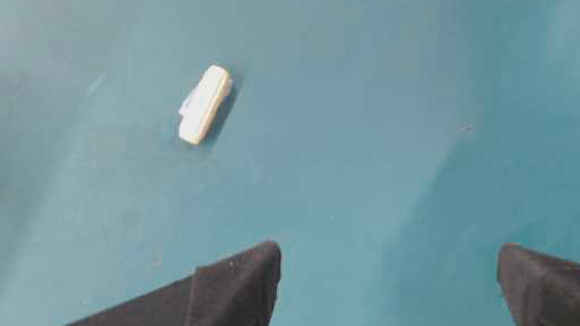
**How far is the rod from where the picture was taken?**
approx. 212 millimetres

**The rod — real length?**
approx. 24 millimetres

